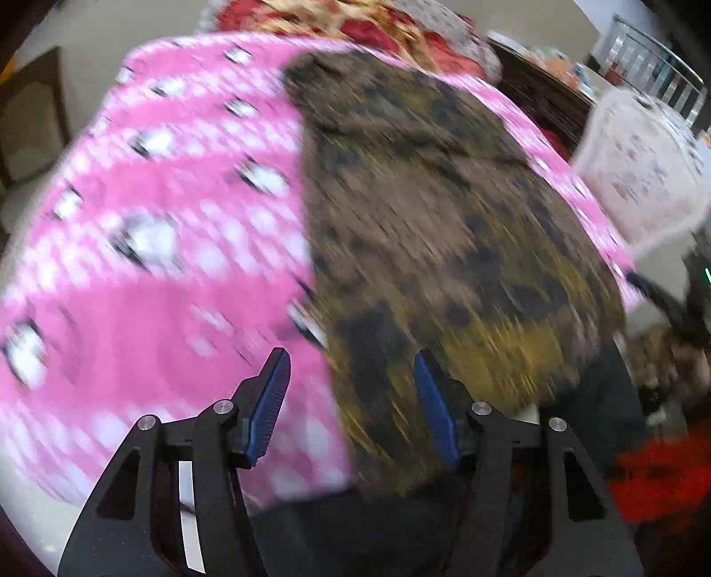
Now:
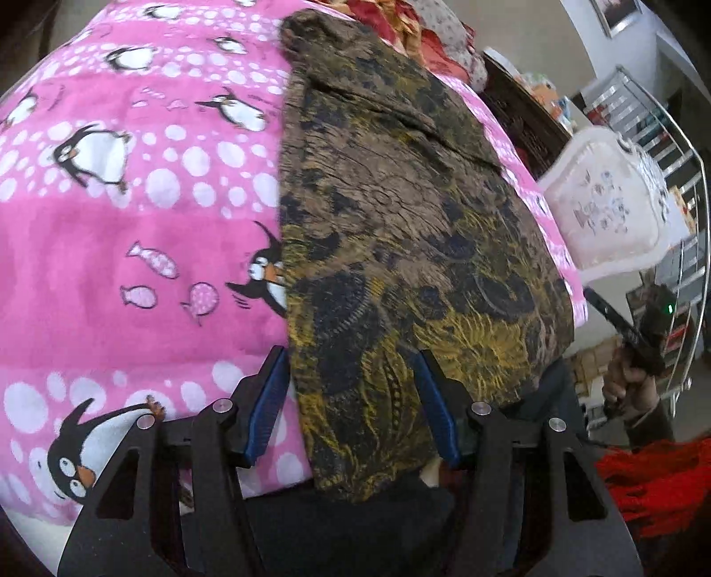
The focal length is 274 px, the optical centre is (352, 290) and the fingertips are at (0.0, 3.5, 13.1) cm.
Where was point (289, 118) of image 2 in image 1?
[307, 173]
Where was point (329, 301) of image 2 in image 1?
[359, 334]
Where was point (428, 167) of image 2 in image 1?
[447, 185]
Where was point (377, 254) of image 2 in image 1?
[402, 285]
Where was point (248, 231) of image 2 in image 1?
[287, 287]
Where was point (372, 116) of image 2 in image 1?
[385, 147]
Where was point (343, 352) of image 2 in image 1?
[375, 373]
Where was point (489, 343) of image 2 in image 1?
[520, 348]
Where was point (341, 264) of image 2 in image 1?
[368, 301]
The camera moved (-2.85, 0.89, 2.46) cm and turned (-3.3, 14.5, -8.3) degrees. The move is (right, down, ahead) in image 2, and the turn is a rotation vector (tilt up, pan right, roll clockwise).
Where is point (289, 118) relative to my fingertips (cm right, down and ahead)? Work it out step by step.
In image 1: (307, 173)
Lens distortion: too large to triangulate
Depth by eye ≈ 17.5 cm
Right of the camera ≈ -4.7 cm
Down from the camera ≈ -13.1 cm
From the fingertips = (right, down, depth) − fingertips = (-4.7, -13.1, 17.5) − (0.0, 3.5, 13.1) = (-4.7, -16.6, 4.4) cm
If I closed now, would that point be between the fingertips? no
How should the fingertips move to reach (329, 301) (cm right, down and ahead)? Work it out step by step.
In image 1: (359, 334)
Lens distortion: small
Without the rotation = (359, 334) rotated by (3.3, -14.5, 8.3) degrees = (283, 314)
Disparity in x = 283 − 329 = -46 px
Pixels from centre = 283 − 352 = -69 px
Depth = (focal length × move right − pixels from centre × move ahead) ÷ disparity = (274 × (-2.85) − (-69) × 2.46) ÷ (-46) = (-780.9 − (-169.74)) ÷ (-46) = -611.16 ÷ (-46) = 13.3 cm
Right of the camera = (x − centre x) × depth ÷ focal length = (329 − 352) × 13.3 ÷ 274 = -1.1 cm
Down from the camera = (y − centre y) × depth ÷ focal length = (301 − 290) × 13.3 ÷ 274 = 0.5 cm
From the fingertips = (right, down, depth) − fingertips = (-1.1, 0.5, 13.3) − (0.0, 3.5, 13.1) = (-1.1, -3.0, 0.2) cm
If I closed now, would that point be between the fingertips? no
